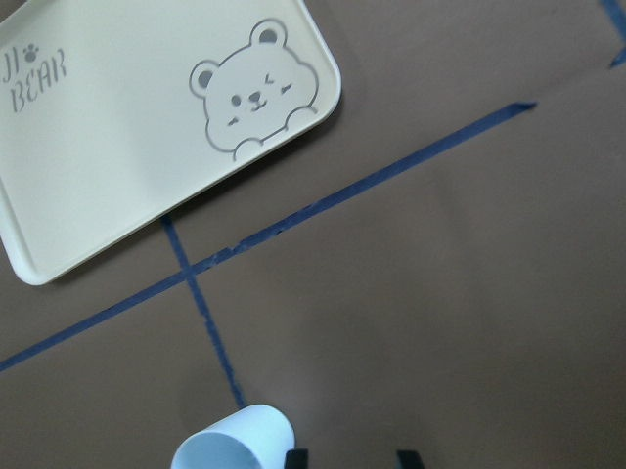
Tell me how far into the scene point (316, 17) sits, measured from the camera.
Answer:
Approx. 37.9 cm.
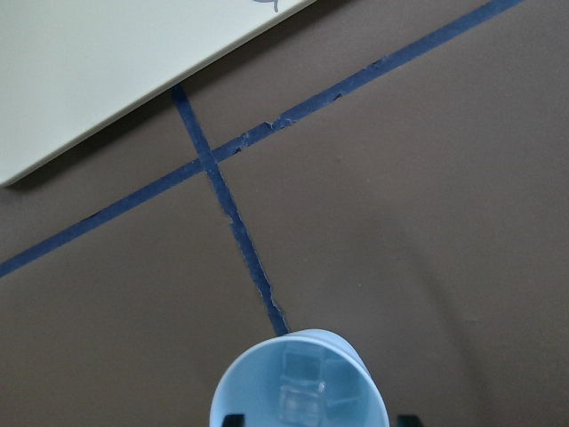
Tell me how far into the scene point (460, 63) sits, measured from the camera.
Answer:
Approx. 25.6 cm.
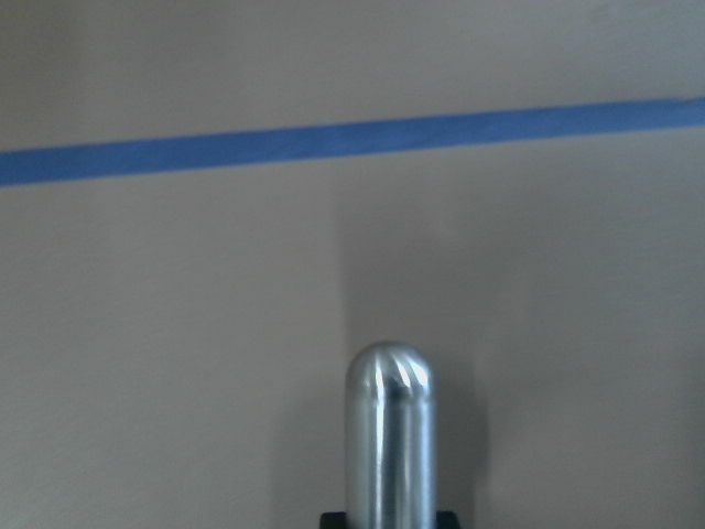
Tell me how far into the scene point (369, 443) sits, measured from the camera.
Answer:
Approx. 15.8 cm.
